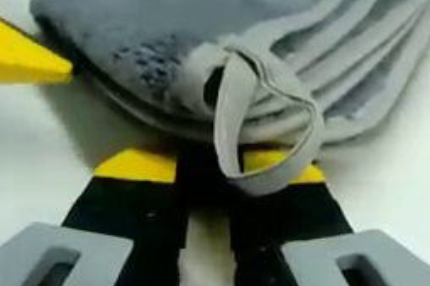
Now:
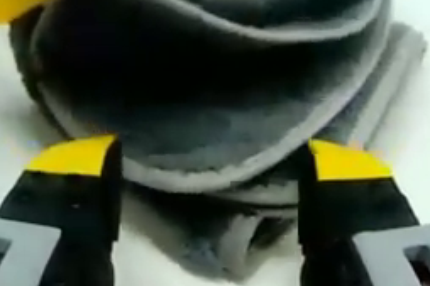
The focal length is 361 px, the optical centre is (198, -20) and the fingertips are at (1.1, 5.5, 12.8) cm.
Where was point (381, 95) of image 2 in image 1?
[411, 53]
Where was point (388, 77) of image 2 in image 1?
[418, 35]
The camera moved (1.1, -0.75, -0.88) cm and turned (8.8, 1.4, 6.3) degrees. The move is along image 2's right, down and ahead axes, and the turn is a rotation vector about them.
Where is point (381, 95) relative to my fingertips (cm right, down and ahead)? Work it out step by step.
Same point in image 1: (411, 53)
Lens distortion: too large to triangulate
Estimated depth ≈ 15.0 cm
Right of the camera ≈ 8.7 cm
Down from the camera ≈ 5.5 cm
Offset = (right, down, depth) - fingertips = (8.7, 5.5, 15.0) - (1.1, 5.5, 12.8) = (7.6, 0.0, 2.2) cm
Between the fingers? no
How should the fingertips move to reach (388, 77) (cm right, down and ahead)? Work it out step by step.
Same point in image 1: (418, 35)
Lens distortion: too large to triangulate
Estimated depth ≈ 16.0 cm
Right of the camera ≈ 9.6 cm
Down from the camera ≈ 4.9 cm
Offset = (right, down, depth) - fingertips = (9.6, 4.9, 16.0) - (1.1, 5.5, 12.8) = (8.5, -0.6, 3.2) cm
Between the fingers? no
